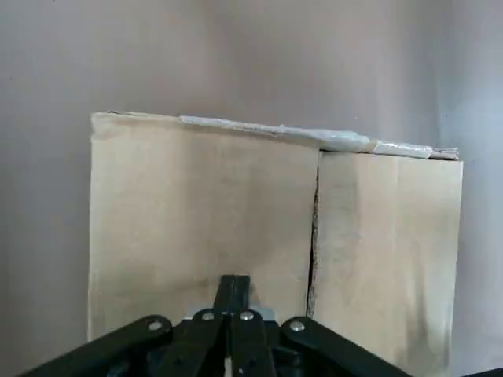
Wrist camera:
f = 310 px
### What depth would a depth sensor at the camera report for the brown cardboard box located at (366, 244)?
7.8 inches

